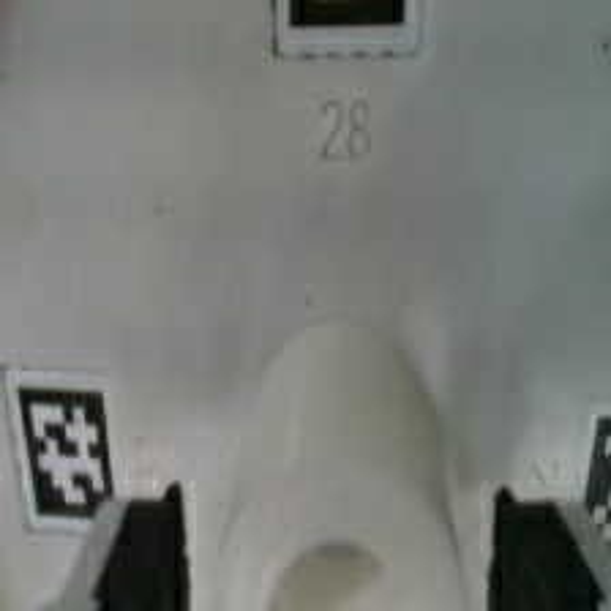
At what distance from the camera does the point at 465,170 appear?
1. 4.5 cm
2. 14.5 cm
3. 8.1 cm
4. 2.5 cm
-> 3.
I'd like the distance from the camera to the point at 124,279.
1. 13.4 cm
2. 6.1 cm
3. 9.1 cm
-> 3.
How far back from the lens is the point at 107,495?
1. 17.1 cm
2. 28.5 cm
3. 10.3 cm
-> 3.
